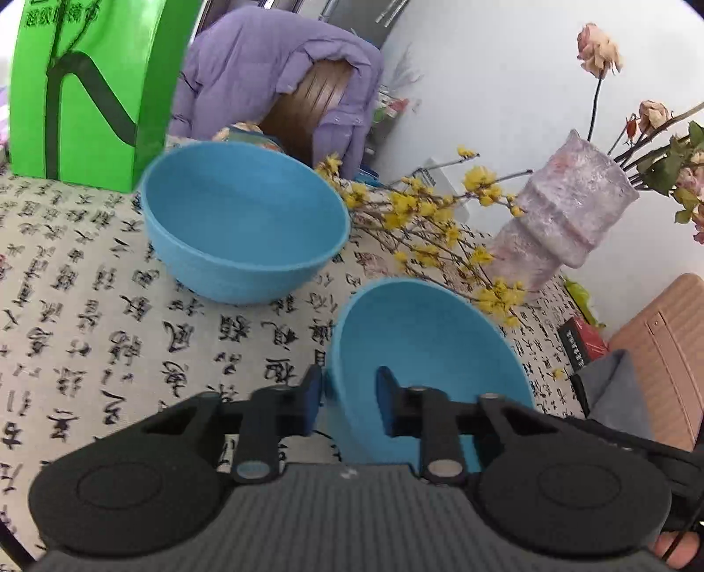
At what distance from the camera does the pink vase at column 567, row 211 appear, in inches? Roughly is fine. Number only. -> 13
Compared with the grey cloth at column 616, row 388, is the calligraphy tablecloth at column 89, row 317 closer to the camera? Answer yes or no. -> yes
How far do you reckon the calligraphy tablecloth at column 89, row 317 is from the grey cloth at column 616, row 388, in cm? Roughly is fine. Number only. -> 57
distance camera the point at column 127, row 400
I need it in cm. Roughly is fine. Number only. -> 15
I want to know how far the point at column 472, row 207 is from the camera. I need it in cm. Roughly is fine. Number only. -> 104
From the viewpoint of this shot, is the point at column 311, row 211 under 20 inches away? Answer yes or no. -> yes
